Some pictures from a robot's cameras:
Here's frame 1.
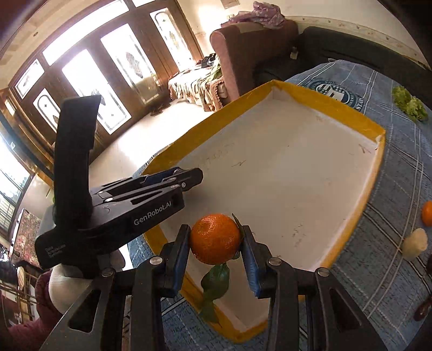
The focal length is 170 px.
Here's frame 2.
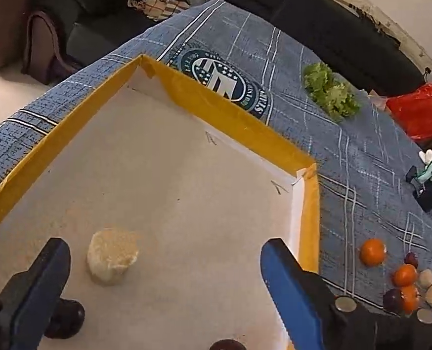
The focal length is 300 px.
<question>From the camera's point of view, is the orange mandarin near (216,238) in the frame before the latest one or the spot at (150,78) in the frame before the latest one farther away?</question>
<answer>the spot at (150,78) in the frame before the latest one</answer>
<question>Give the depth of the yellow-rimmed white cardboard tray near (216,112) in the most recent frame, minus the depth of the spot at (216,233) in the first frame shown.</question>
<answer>219 millimeters</answer>
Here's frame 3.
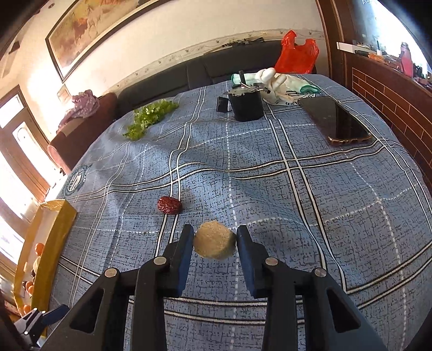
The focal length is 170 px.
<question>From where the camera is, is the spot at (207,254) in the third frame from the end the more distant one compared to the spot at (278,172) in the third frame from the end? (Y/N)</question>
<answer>N</answer>
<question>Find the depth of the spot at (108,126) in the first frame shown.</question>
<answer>2333 millimeters</answer>
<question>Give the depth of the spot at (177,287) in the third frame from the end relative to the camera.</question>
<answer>67 millimeters</answer>
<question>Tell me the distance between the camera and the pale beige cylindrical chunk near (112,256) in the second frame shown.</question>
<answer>168 millimeters</answer>
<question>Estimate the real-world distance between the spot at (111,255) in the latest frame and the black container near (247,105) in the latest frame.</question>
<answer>304 millimeters</answer>
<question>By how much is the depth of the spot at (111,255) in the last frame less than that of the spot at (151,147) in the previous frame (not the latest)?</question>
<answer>102 millimeters</answer>
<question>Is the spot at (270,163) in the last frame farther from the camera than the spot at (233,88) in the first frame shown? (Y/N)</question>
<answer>N</answer>
